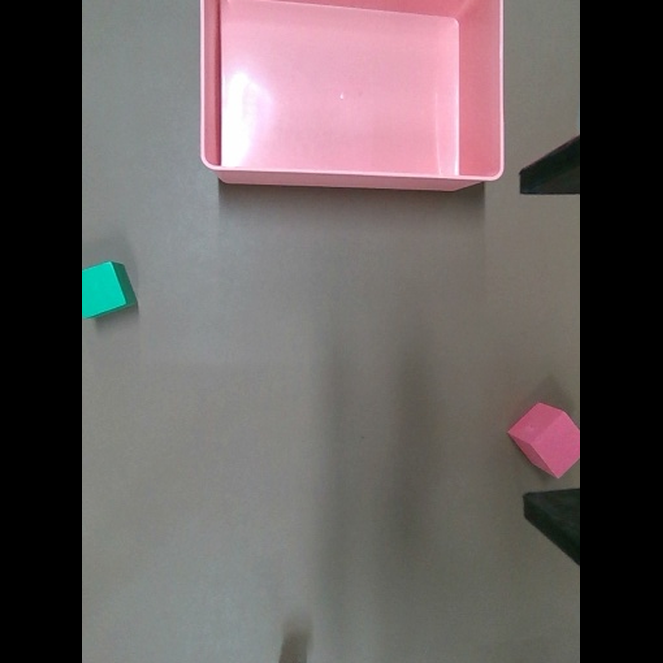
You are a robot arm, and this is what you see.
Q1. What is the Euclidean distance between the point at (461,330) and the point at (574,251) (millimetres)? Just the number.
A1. 194

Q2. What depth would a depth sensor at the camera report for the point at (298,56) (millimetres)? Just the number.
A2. 597

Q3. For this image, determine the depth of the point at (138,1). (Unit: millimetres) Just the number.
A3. 567

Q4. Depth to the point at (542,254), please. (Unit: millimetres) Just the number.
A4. 660

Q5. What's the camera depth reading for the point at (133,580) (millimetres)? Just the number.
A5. 610

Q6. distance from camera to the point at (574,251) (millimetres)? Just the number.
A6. 666

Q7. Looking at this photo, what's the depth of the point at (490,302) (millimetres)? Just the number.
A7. 654

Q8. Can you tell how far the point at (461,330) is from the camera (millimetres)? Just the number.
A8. 651

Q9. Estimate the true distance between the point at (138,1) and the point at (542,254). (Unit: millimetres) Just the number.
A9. 586

